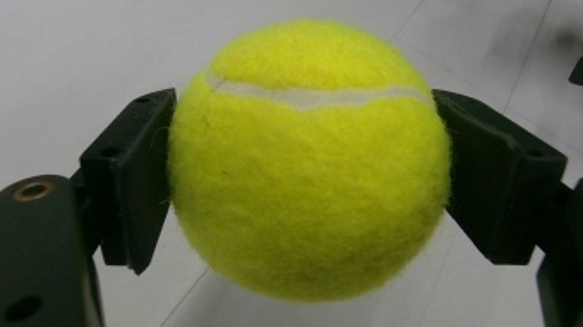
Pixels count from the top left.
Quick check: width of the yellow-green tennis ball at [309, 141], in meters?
0.055 meters

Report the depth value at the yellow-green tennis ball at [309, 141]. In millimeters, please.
59 millimeters

